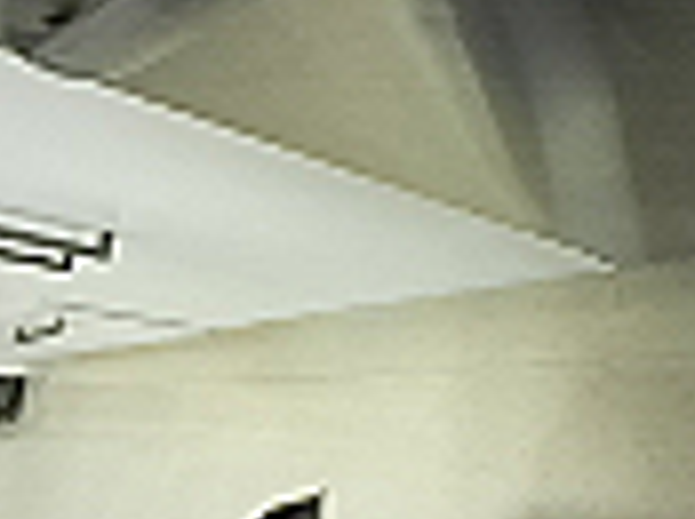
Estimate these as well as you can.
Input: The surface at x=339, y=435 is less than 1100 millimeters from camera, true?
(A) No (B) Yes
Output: (A) No
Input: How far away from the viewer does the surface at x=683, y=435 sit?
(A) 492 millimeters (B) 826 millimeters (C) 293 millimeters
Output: (B) 826 millimeters
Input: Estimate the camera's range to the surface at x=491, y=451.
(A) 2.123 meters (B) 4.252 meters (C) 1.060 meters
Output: (C) 1.060 meters
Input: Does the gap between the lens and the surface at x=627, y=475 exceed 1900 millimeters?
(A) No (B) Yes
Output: (A) No
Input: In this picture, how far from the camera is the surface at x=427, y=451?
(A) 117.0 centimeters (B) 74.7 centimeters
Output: (A) 117.0 centimeters
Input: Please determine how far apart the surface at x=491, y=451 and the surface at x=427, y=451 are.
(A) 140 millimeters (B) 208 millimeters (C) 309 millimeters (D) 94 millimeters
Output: (A) 140 millimeters
